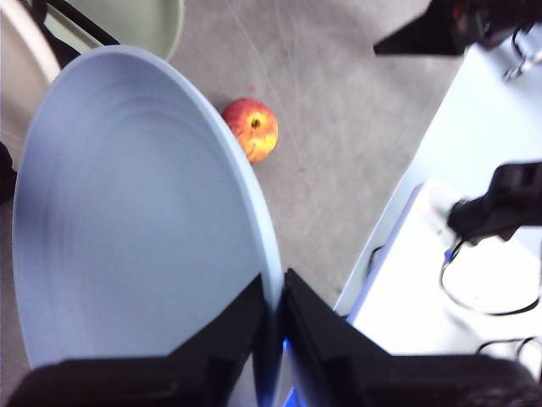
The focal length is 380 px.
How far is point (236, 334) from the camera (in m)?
0.087
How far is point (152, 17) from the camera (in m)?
0.389
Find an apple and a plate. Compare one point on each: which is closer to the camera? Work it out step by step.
Apple: at (251, 120), depth ≈ 42.8 cm
Plate: at (144, 226), depth ≈ 19.0 cm
Compare the depths: 19.0 < 42.8
Closer to the camera: plate
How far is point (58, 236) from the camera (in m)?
0.222
